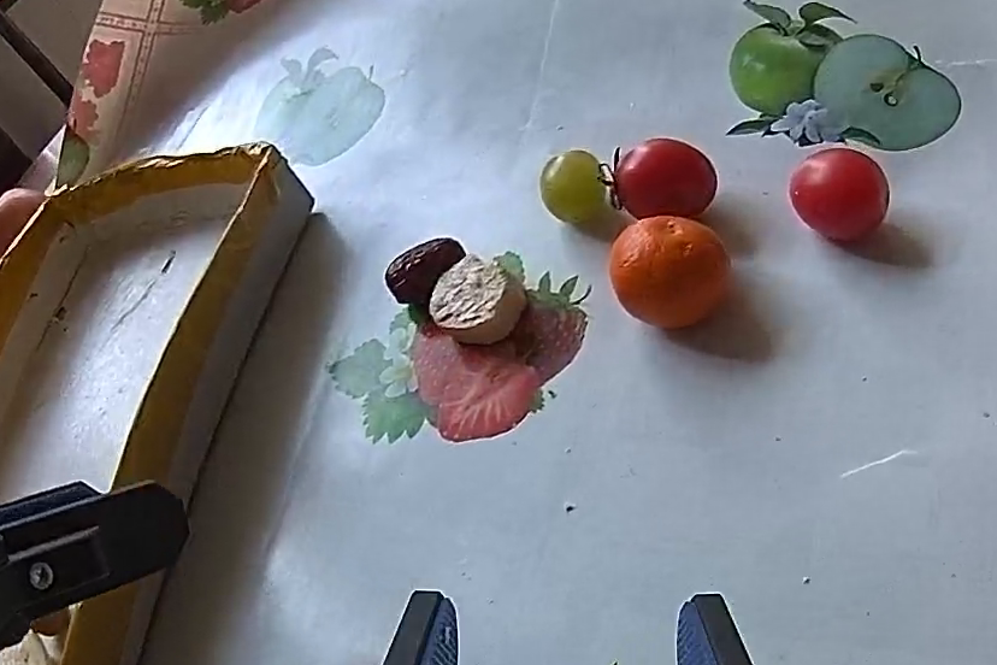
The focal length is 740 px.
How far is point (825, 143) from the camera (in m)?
0.243
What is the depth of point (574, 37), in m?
0.296
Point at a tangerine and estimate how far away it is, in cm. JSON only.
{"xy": [665, 264], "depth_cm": 20.7}
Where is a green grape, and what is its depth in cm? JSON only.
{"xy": [572, 177], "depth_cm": 24.7}
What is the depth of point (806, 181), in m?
0.216
